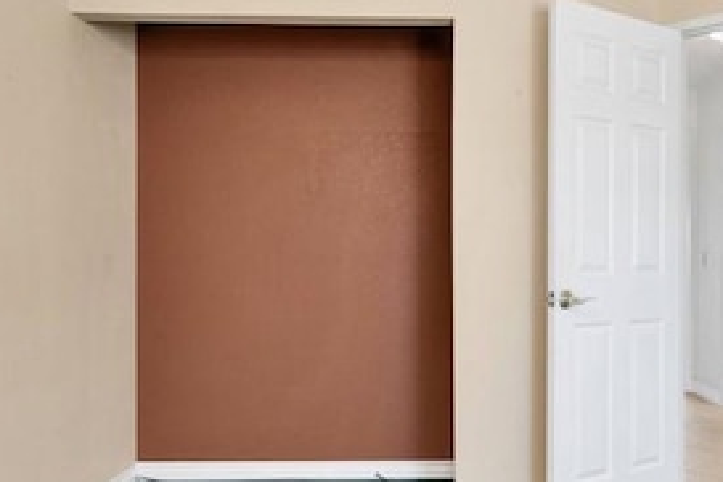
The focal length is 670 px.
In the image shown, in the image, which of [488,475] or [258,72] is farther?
[258,72]

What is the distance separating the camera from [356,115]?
11.3 ft

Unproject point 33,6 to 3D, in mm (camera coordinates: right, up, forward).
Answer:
(-1157, 844, 2810)

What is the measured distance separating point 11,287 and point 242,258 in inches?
42.8

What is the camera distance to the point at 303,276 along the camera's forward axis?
3.46 m

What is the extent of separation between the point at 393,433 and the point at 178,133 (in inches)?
71.8

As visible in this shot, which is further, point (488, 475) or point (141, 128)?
point (141, 128)

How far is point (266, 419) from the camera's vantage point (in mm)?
3442

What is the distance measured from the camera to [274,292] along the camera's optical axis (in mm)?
3483

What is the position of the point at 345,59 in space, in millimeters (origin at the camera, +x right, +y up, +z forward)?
(-36, 880, 3448)

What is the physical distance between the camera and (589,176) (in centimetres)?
257

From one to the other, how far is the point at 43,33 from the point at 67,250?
2.73 ft

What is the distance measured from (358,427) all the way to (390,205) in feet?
3.70

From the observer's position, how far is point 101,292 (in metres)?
3.27

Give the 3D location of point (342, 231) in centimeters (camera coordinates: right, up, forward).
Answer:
(-6, 3, 343)

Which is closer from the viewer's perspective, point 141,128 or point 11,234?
point 11,234

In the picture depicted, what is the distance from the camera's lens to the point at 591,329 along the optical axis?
2.53m

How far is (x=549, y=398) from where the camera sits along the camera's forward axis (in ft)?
8.08

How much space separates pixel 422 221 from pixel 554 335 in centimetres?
108

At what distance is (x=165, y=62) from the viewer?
358 centimetres

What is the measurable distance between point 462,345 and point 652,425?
0.90m
